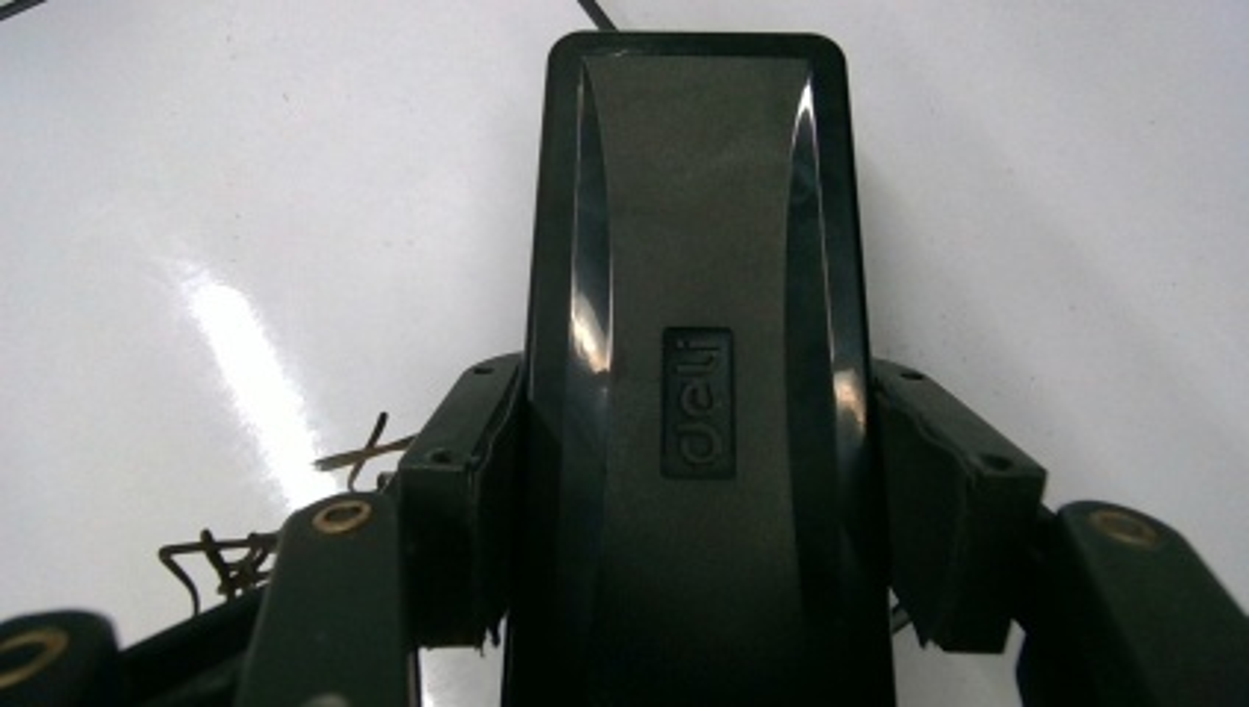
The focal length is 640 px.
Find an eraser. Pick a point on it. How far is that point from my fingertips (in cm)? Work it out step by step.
Where the fingertips would meet: at (674, 390), depth ≈ 11.2 cm
Eraser: at (693, 384), depth ≈ 7.7 cm
Ahead = object depth - fingertip depth = 7.7 - 11.2 = -3.5 cm
Right of the fingertips ≈ 0.0 cm
Down from the fingertips ≈ -0.3 cm
Straight-line distance = √(ahead² + right² + down²) = √((-3.5)² + 0.0² + (-0.3)²) = 3.5 cm
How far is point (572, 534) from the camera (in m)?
0.074
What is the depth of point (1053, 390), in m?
0.120
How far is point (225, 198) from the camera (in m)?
0.131
